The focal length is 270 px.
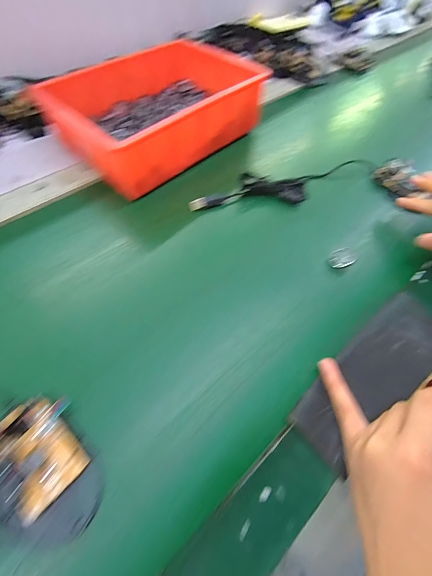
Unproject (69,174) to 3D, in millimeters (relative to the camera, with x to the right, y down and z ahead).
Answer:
(-218, -170, 409)

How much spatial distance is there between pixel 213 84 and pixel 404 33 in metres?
0.664

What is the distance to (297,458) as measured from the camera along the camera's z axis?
0.231 m

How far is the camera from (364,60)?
2.057ft

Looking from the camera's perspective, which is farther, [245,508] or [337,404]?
[337,404]

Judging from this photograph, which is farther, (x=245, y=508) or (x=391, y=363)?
(x=391, y=363)

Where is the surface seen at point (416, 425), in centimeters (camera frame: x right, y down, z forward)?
(13.8, 9.5, 18.9)

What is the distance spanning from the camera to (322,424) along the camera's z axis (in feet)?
0.796

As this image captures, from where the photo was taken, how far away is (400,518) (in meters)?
0.169

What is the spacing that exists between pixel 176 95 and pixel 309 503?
0.605 m

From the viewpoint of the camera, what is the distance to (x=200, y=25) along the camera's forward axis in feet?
4.891

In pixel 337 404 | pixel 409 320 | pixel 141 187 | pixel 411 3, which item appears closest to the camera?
pixel 337 404

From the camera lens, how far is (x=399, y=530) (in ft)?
0.557

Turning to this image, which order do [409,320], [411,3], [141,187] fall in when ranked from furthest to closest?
[411,3]
[141,187]
[409,320]

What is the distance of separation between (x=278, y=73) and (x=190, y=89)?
22.0cm

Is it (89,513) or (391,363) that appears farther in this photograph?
(391,363)

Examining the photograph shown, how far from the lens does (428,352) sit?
0.275 metres

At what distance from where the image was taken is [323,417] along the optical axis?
24.5cm

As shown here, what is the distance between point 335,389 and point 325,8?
0.991m

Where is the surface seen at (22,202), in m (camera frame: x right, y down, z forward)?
(-0.260, -0.115, 0.368)

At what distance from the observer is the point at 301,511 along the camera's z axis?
0.699 feet

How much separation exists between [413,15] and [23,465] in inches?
49.66

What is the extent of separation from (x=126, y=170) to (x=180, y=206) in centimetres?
8.1
